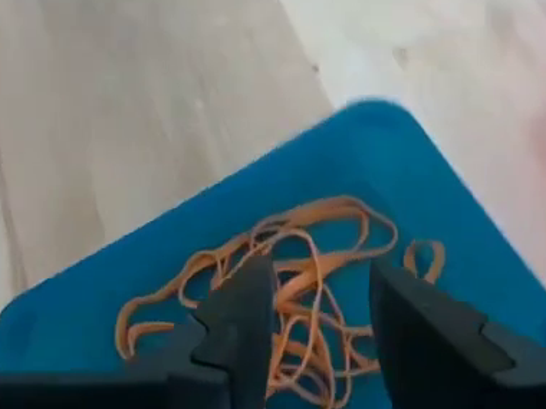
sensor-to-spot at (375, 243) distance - 23 cm
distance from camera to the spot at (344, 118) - 19 cm
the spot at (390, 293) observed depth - 9 cm
